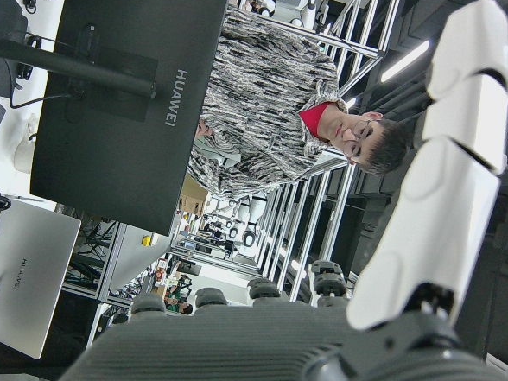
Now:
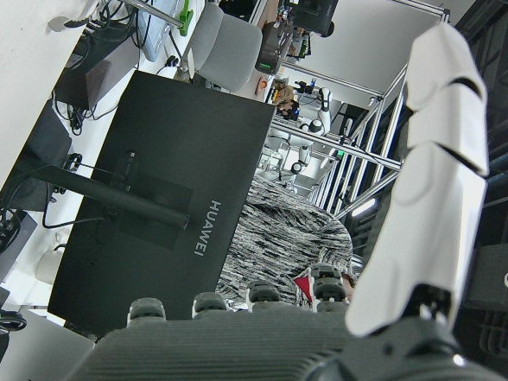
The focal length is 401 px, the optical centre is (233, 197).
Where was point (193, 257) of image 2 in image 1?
[165, 129]
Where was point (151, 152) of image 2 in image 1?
[111, 23]
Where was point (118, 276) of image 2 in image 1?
[94, 152]
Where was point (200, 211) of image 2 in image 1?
[167, 81]
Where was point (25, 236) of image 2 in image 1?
out of view
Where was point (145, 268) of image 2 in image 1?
[119, 142]
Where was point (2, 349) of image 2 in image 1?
out of view
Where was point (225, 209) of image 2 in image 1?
[192, 77]
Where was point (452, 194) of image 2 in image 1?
moved
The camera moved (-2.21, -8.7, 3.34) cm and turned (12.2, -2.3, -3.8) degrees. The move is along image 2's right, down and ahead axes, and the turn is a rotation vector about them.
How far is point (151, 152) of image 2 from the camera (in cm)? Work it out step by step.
Match in image 1: (111, 23)
Lens distortion: small
With the camera's turn undone = (111, 23) rotated by (-12.2, 2.3, 3.8) degrees = (144, 112)
Disparity in y = 112 - 152 = -40 px
Pixels from centre = 112 - 197 = -85 px
Depth = (focal length * move down - pixels from centre * move ahead) / disparity = (401 * (-8.7) - (-85) * 3.34) / (-40) = (-3488.7 - (-283.9)) / (-40) = -3204.8 / (-40) = 80.1 cm
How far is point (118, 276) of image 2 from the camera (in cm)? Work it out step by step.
Match in image 1: (94, 152)
Lens distortion: small
With the camera's turn undone = (94, 152) rotated by (-12.2, 2.3, 3.8) degrees = (113, 229)
Disparity in y = 229 - 276 = -47 px
Pixels from centre = 229 - 197 = 32 px
Depth = (focal length * move down - pixels from centre * move ahead) / disparity = (401 * (-8.7) - 32 * 3.34) / (-47) = (-3488.7 - 106.88) / (-47) = -3595.58 / (-47) = 76.5 cm
